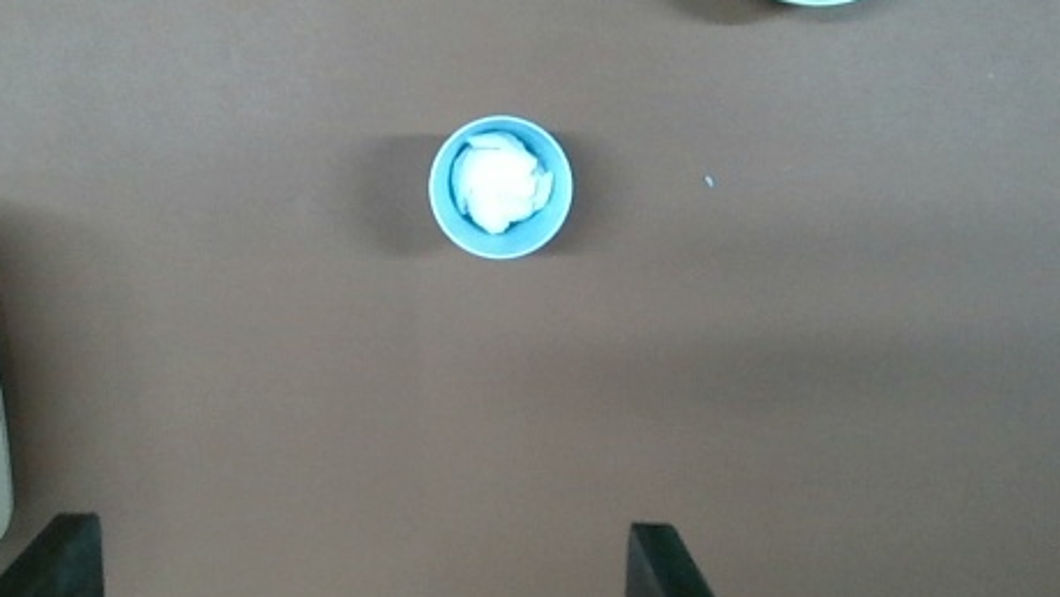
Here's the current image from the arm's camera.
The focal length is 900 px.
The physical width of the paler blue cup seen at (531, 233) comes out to 8.4 centimeters.
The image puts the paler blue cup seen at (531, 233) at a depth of 52.4 centimeters.
